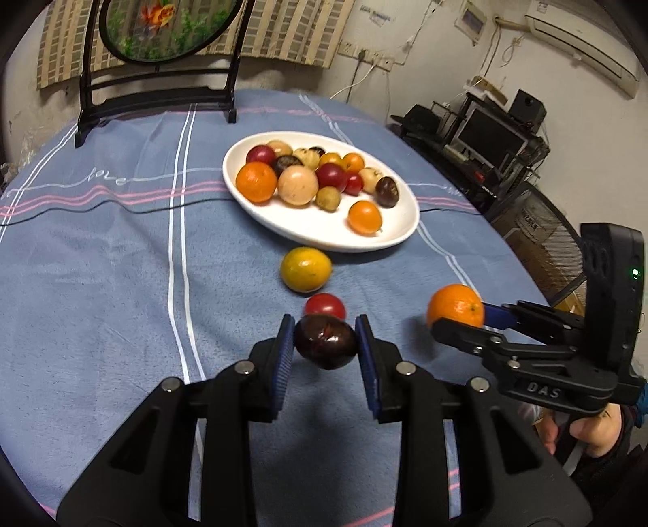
Input: Which of the dark plum or the yellow fruit at (306,270) could a straight wire from the camera reach using the shorter length?
Output: The dark plum.
Input: If both were identical tools, which would look larger to this wrist camera, the red tomato at (325,305) or the dark plum?
Output: The dark plum.
